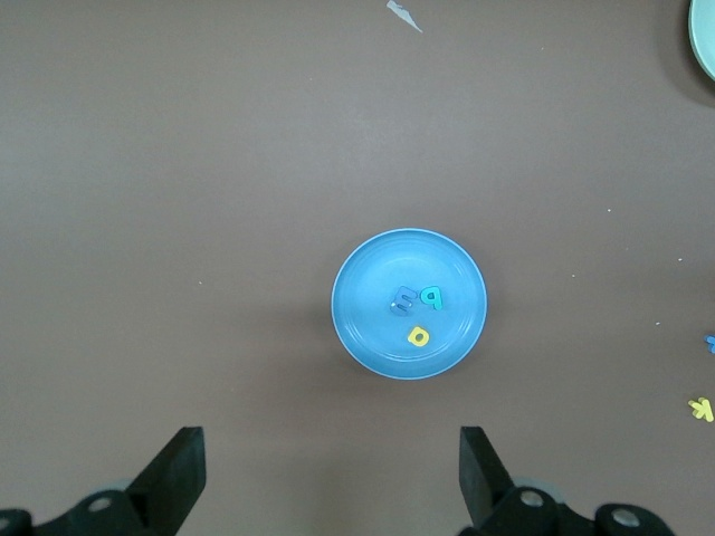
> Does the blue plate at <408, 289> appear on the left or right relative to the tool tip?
Right, judging by the image.
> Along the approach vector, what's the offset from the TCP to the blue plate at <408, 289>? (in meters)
Roughly 0.404 meters ahead of the tips.
